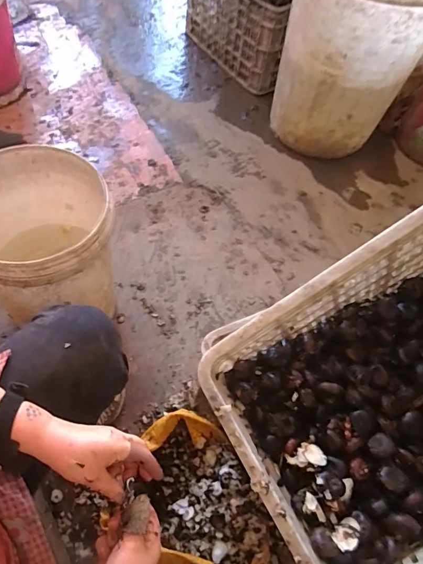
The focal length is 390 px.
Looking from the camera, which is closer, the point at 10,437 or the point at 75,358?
the point at 10,437

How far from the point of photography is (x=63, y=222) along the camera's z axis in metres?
0.997

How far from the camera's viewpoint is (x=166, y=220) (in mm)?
1269

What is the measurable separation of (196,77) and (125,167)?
1.960ft

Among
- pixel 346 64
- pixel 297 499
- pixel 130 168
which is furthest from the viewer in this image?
pixel 130 168

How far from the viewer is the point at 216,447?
73.8 cm

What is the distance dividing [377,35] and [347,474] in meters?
1.082

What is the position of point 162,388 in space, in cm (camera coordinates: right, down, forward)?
(-12.3, 26.9, 93.5)

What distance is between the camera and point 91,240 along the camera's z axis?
0.727m

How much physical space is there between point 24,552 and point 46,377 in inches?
8.21

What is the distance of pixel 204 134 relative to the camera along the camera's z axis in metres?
1.557

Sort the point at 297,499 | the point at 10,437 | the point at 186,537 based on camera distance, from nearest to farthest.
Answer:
the point at 10,437, the point at 297,499, the point at 186,537

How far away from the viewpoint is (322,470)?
49.8 centimetres

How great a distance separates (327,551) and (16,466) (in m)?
0.392

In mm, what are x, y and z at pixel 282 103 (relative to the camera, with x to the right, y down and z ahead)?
(226, -575, 1500)

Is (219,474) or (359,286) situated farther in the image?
(219,474)

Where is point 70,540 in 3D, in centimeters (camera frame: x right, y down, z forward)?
(-29.6, 54.3, 71.6)

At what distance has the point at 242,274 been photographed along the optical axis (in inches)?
47.46

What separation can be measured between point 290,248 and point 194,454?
0.755m

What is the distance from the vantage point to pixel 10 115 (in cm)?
149.7

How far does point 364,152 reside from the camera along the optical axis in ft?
5.182

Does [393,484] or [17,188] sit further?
[17,188]

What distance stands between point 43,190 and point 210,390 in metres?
0.644
